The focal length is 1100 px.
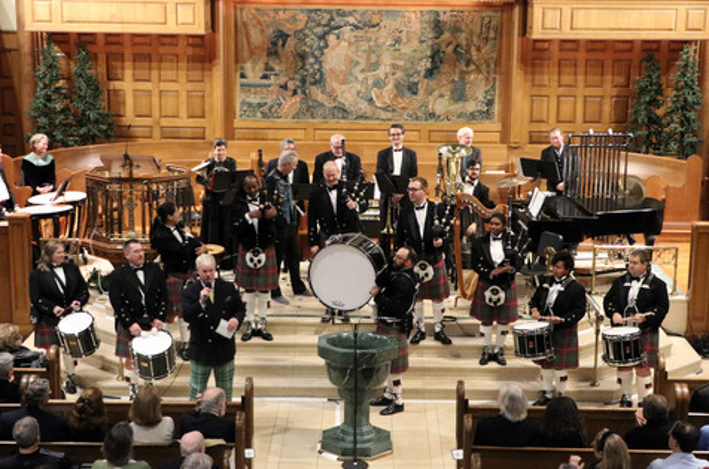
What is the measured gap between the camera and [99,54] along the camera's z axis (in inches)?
695

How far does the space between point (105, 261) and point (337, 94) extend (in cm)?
511

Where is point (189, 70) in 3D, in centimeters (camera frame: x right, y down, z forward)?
(-263, -262, 1769)

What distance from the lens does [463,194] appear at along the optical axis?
12354 mm

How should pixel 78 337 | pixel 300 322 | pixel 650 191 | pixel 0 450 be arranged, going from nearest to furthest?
pixel 0 450
pixel 78 337
pixel 300 322
pixel 650 191

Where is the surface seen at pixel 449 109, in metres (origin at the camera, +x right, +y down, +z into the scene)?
(1.52, -2.00, 17.63)

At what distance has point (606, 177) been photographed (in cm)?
1320

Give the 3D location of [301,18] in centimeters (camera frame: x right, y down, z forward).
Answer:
(-83, -339, 1736)

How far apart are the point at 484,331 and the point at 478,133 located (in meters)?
6.68

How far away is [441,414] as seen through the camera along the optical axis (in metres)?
11.0

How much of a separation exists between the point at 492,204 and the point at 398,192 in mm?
1266

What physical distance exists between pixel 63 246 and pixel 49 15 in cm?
737

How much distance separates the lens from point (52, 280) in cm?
1032

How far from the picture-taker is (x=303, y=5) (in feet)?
56.7

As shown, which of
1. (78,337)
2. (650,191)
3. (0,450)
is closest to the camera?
(0,450)

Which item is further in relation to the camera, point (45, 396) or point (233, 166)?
point (233, 166)

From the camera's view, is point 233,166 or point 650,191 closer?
point 233,166

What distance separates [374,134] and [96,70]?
4.55 m

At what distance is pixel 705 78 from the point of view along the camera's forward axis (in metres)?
17.3

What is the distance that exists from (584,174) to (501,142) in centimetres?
465

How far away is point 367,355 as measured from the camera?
9.68m

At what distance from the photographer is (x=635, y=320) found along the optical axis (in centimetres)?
1010

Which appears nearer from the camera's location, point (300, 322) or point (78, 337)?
point (78, 337)
